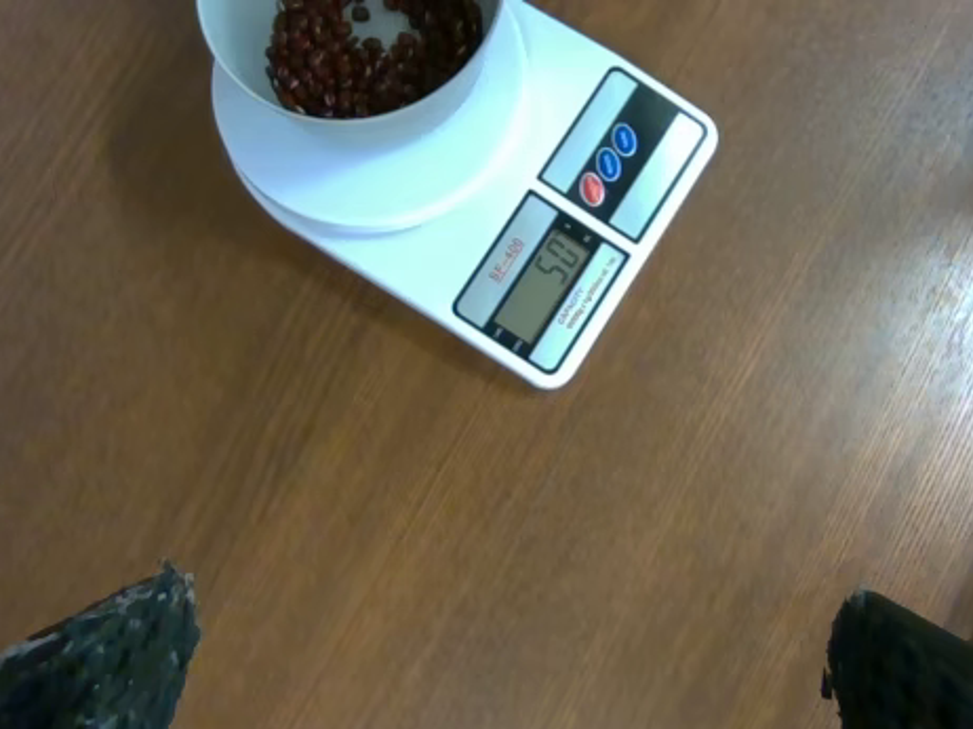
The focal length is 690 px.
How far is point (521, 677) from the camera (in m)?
0.31
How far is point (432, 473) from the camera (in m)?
0.32
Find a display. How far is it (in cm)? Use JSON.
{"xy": [561, 255], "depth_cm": 31.4}
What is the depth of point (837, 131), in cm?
34.0
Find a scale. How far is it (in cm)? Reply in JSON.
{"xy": [495, 213], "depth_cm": 31.3}
